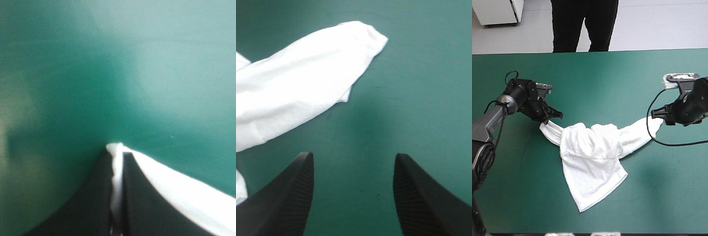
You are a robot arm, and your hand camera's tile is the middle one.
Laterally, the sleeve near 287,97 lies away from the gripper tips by 0.075 m left.
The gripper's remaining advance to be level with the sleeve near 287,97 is 0.162 m.
